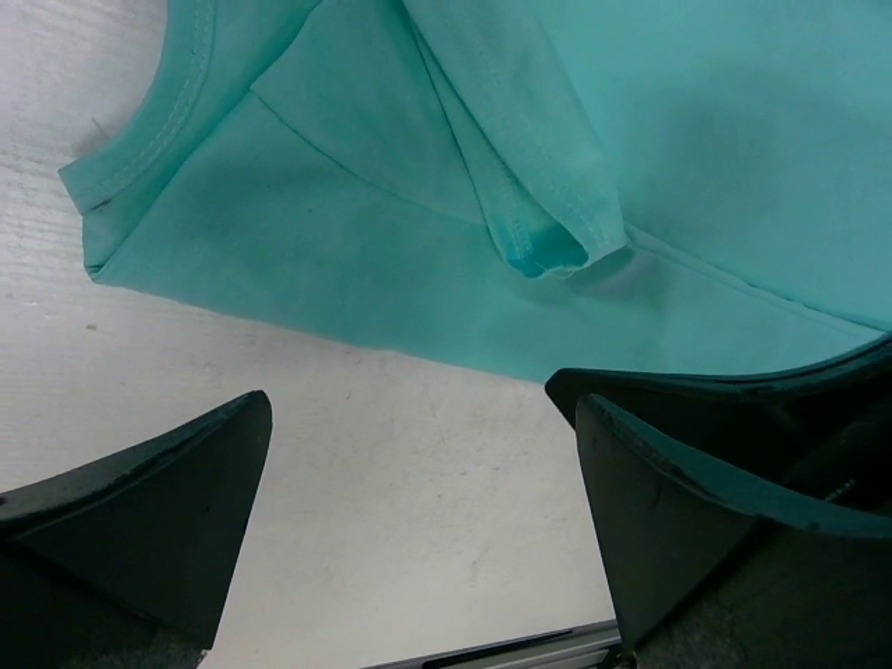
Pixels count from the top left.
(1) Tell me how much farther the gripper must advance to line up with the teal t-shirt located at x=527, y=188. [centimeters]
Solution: 11.2cm or so.
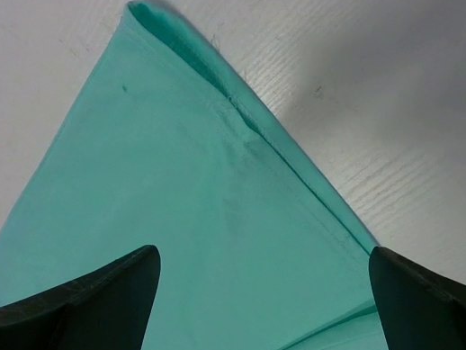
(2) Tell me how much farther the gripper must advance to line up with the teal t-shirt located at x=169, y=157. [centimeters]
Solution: 9.2cm or so.
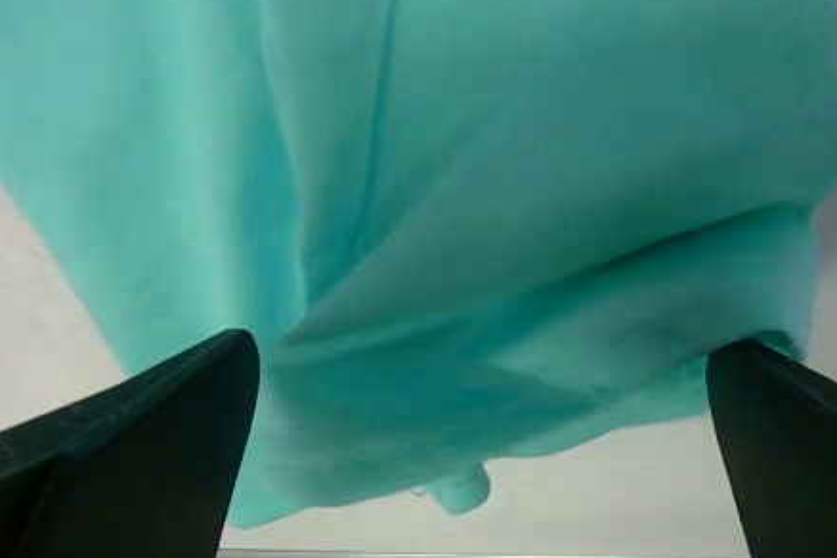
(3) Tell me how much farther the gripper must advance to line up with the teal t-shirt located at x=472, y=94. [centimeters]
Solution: 4.6cm or so.
